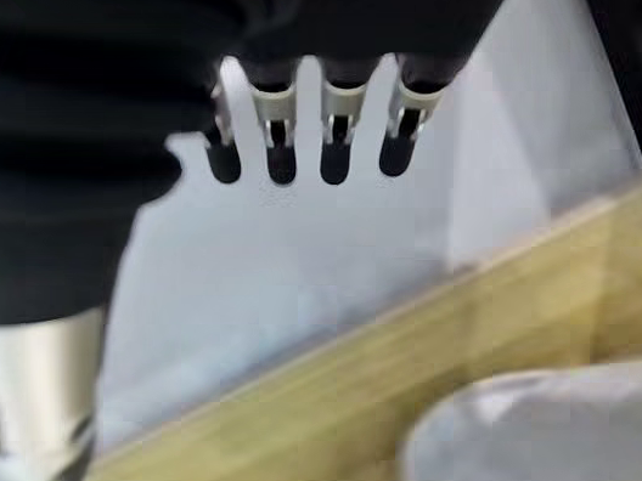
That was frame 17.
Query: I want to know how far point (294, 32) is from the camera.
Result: About 2.6in.
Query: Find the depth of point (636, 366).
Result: About 3.9in.
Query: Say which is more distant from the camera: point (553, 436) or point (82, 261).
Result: Point (553, 436).
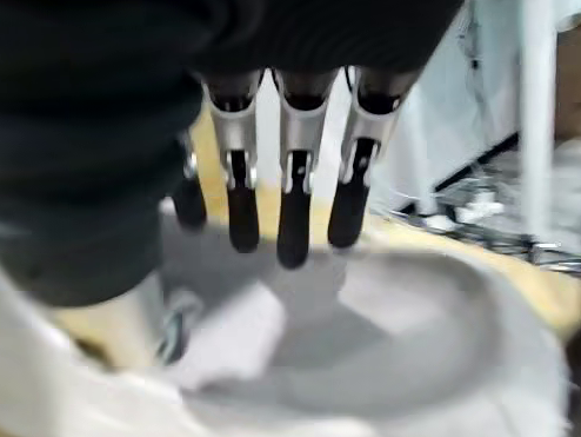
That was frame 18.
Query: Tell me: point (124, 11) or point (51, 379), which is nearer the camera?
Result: Point (124, 11).
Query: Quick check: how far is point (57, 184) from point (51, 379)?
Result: About 4.9in.
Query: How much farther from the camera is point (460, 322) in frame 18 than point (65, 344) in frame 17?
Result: 3.0in.
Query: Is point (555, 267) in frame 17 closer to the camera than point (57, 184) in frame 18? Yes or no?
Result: No.
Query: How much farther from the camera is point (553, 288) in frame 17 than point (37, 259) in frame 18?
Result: 4.2in.
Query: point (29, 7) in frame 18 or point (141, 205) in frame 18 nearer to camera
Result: Point (29, 7) in frame 18.
